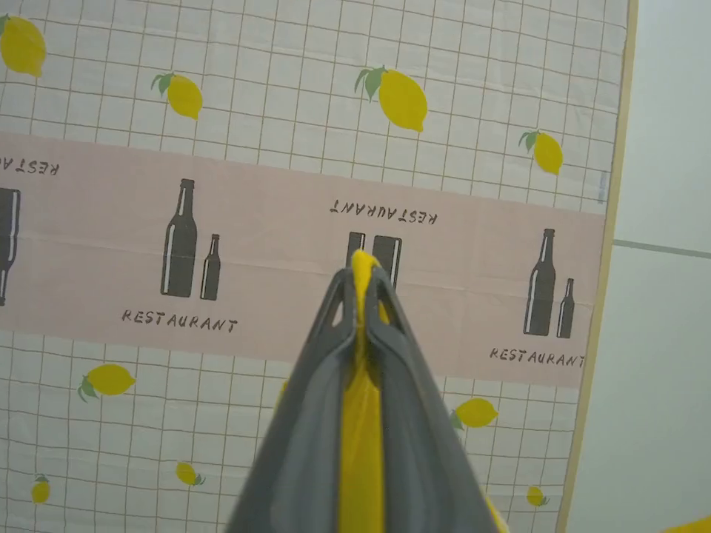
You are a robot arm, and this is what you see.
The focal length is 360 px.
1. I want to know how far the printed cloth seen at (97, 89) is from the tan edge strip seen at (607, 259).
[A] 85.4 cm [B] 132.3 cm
[A] 85.4 cm
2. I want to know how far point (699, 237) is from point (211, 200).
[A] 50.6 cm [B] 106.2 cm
[B] 106.2 cm
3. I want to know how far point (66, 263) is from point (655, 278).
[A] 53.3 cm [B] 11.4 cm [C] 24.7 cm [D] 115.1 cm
[D] 115.1 cm
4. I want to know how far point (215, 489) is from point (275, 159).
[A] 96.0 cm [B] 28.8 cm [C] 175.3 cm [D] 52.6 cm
[D] 52.6 cm
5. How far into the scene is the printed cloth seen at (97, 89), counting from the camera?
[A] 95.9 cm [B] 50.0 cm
[B] 50.0 cm
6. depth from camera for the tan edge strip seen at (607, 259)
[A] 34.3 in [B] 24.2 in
[B] 24.2 in
